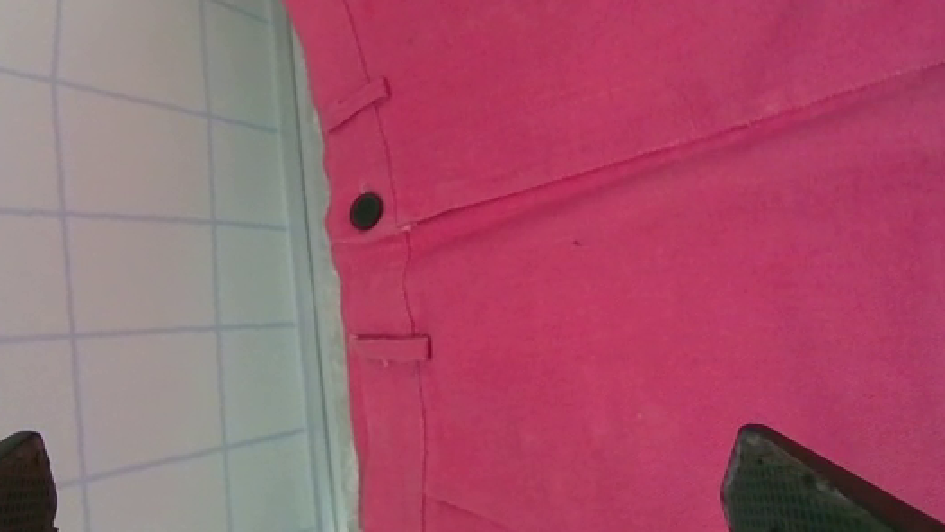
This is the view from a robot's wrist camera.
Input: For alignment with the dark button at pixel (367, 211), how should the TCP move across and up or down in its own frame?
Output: left: 0.010 m, then down: 0.096 m
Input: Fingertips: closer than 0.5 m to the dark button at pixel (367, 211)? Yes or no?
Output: yes
